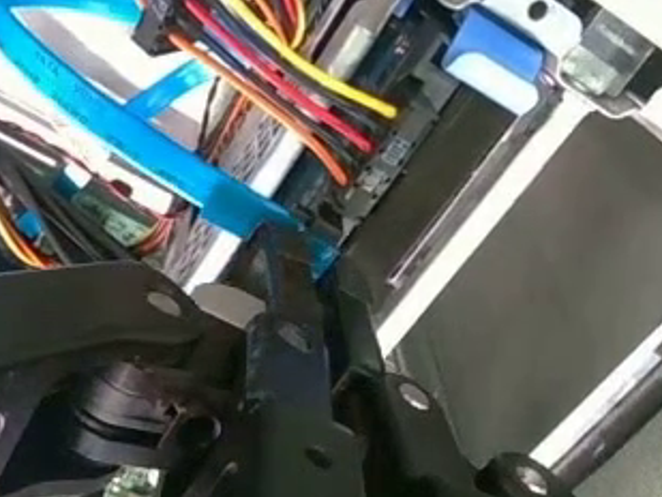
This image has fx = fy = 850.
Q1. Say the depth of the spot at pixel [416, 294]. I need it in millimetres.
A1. The spot at pixel [416, 294] sits about 176 mm away.

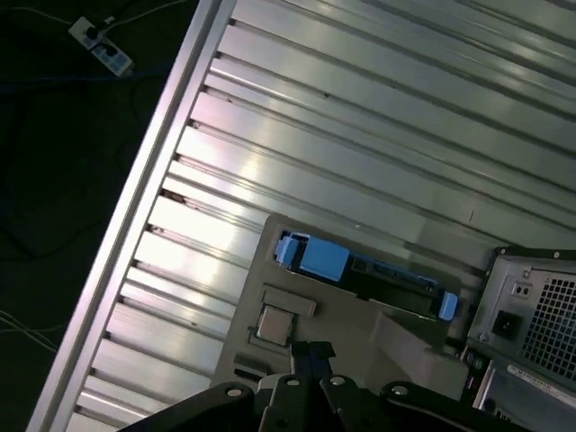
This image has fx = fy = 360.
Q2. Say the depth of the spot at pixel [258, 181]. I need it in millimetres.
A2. The spot at pixel [258, 181] sits about 381 mm away.

